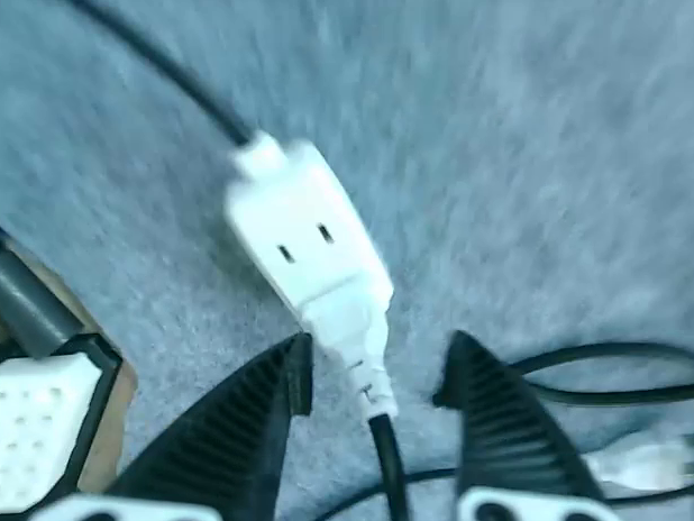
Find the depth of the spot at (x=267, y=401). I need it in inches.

4.1 in

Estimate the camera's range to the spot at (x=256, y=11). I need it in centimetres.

13.4 cm

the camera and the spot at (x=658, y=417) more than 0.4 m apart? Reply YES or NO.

NO

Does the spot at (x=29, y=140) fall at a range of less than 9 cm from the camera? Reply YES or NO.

NO

